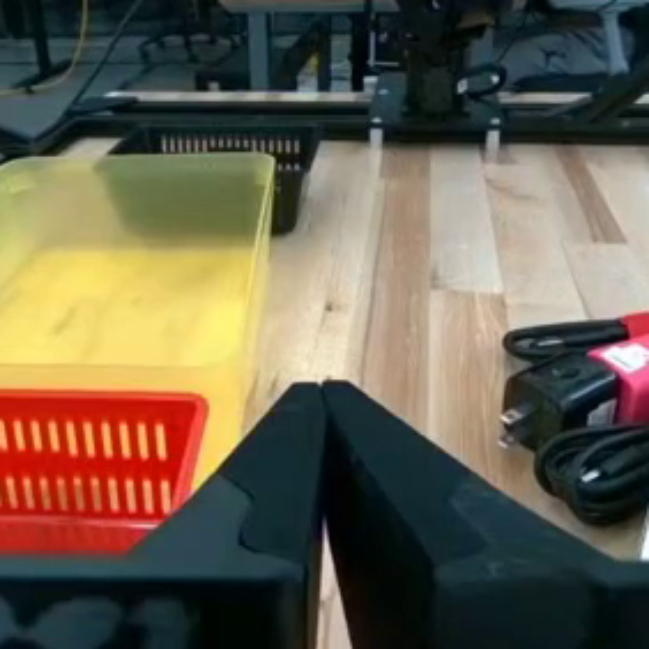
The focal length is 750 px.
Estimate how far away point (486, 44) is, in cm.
116.2
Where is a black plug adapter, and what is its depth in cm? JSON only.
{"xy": [564, 385], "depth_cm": 31.3}
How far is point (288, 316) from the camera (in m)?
0.44
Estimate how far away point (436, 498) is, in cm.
6.9
